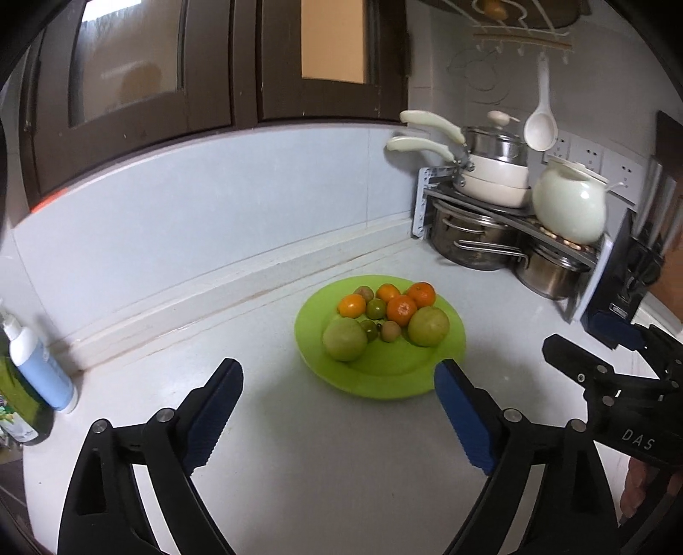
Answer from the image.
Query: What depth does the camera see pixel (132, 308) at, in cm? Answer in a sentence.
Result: It's 29.8 centimeters away.
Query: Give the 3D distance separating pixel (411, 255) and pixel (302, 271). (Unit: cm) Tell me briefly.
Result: Somewhere around 23.0 centimeters.
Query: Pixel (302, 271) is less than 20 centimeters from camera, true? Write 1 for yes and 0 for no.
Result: 0
